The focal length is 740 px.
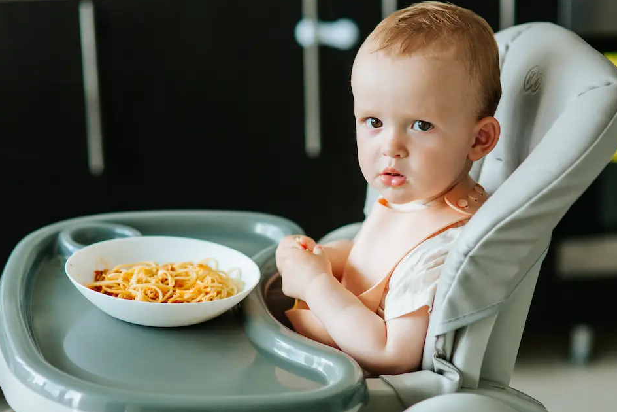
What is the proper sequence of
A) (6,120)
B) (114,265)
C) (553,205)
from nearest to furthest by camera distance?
(553,205) → (114,265) → (6,120)

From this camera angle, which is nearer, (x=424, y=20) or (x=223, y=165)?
(x=424, y=20)

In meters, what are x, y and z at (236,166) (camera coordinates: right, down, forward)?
(-0.20, -0.11, 2.02)

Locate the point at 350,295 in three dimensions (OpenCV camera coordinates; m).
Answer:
(0.05, 0.10, 0.86)

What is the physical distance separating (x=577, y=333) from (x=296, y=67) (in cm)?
115

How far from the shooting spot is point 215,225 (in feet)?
4.07

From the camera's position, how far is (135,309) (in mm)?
818

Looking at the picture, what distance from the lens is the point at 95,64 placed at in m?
1.90

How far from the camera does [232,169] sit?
6.64ft

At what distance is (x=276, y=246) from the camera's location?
1.11 meters

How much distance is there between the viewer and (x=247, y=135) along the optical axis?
200cm

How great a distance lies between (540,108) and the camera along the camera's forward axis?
90cm

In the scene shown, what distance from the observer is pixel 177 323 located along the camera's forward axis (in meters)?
0.84

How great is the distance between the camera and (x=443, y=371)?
782 mm

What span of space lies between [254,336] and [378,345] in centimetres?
14

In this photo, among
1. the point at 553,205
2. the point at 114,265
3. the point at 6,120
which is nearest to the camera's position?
the point at 553,205

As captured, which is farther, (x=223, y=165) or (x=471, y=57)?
(x=223, y=165)

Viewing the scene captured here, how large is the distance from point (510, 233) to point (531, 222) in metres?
0.02

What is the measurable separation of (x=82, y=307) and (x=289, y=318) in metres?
0.26

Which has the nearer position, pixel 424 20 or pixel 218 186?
pixel 424 20

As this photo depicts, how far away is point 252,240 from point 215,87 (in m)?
0.86

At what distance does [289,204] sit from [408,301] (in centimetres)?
127

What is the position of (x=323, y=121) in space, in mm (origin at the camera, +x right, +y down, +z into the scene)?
(40, -229, 2013)
